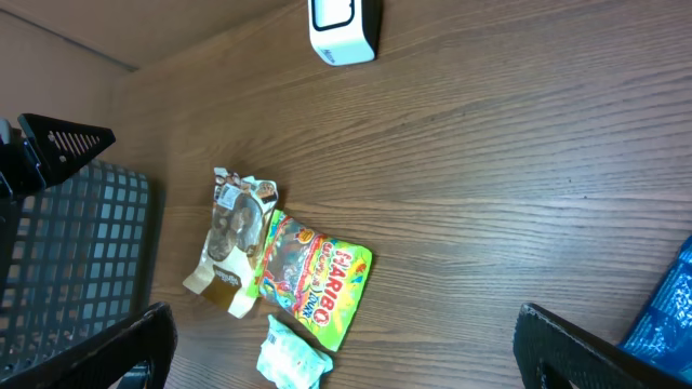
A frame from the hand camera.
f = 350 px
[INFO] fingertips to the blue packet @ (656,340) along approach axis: 5.4 in
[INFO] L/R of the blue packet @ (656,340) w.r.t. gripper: right
